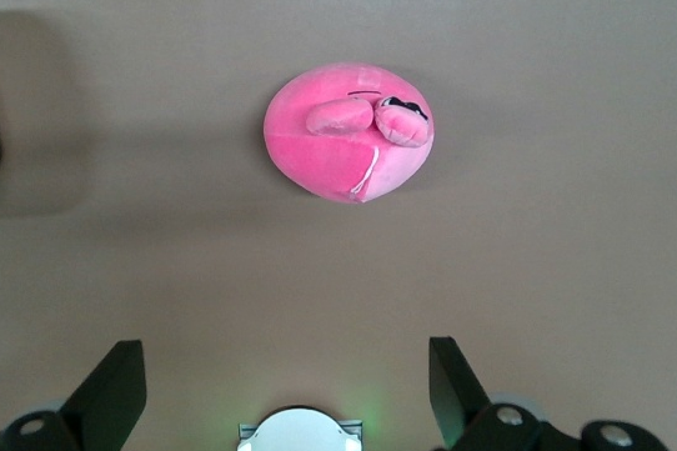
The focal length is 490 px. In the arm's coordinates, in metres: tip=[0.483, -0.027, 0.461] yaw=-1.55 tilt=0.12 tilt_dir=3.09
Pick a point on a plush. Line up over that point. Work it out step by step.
Plush: pixel (347, 126)
Going straight down, the gripper lands at: (307, 152)
Offset right in the image: about 0.037 m
Offset up in the image: about 0.034 m
Image right, in the arm's axes = (cos(yaw), sin(yaw)) = (cos(-1.55), sin(-1.55)) = (0.021, -1.000)
Image up, in the arm's axes = (-sin(yaw), cos(yaw)) = (1.000, 0.021)
Move = offset right * image right + offset up * image up = 0.037 * (0.021, -1.000) + 0.034 * (1.000, 0.021) = (0.035, -0.036) m
Goal = tip + move = (0.483, -0.027) + (0.035, -0.036) = (0.518, -0.063) m
Distance to move = sqrt(0.035^2 + (-0.036)^2) = 0.050 m
Lined up already (within 0.02 m)? 0.050 >= 0.02, so no
